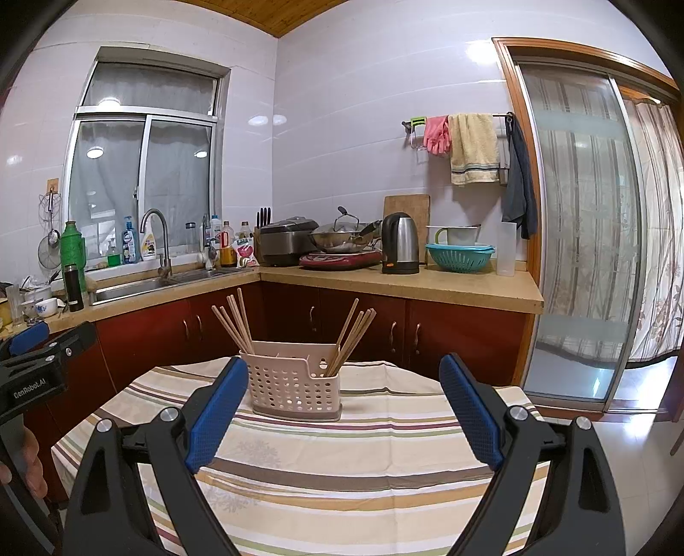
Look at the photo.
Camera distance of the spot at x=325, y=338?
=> 1.021 m
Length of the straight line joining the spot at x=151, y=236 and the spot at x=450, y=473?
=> 1.671 m
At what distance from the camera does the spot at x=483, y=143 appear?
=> 0.922 m
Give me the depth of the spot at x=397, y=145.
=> 1.252 m
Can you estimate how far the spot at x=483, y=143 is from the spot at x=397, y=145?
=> 0.486 m
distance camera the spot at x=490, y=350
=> 0.662 m
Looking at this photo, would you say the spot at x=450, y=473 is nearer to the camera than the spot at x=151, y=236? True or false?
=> true
